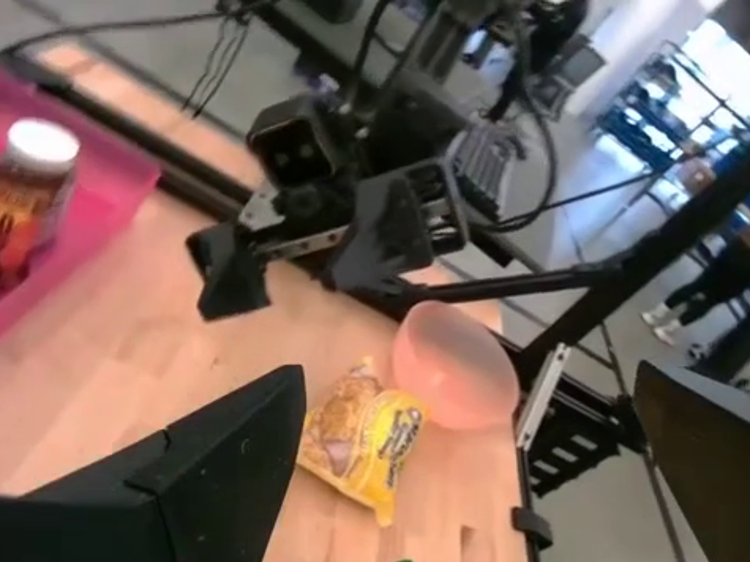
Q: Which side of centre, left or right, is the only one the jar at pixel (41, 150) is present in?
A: left
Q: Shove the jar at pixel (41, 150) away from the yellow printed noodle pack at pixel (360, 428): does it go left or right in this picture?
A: left
